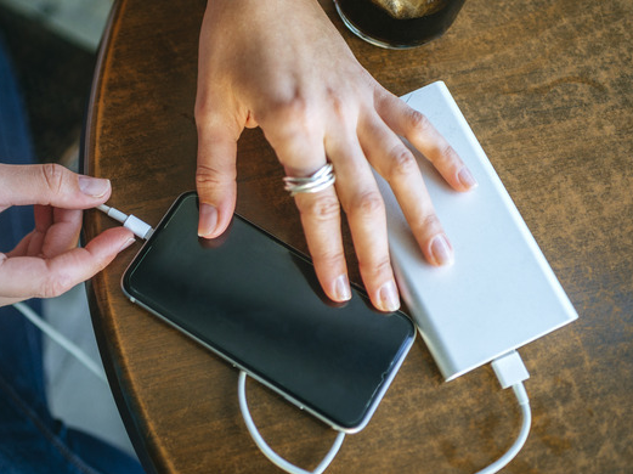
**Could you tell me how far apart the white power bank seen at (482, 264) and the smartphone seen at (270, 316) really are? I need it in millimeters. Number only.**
105

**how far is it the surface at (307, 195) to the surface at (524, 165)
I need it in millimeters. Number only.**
121

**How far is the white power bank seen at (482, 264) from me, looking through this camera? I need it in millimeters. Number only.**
316

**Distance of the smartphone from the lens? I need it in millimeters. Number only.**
326

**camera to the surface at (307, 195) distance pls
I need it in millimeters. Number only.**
331

